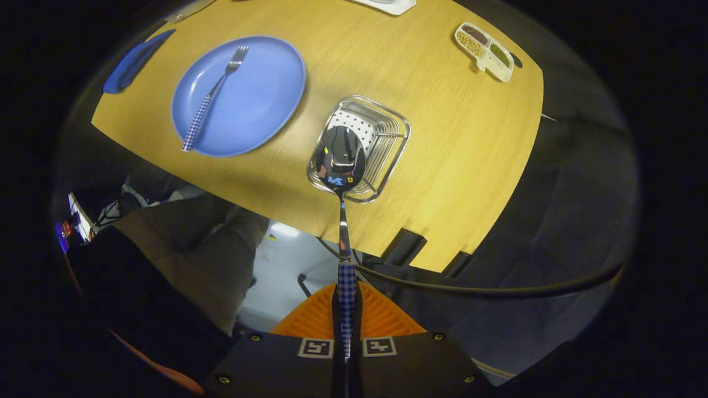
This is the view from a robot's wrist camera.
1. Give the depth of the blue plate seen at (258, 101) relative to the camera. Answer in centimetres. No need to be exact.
22
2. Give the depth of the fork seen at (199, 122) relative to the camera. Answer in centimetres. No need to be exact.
20
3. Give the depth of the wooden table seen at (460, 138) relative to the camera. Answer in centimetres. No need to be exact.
29
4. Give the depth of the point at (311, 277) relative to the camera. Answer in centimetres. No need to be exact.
128
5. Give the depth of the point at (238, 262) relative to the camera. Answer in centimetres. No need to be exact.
43
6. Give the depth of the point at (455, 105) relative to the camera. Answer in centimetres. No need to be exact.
27
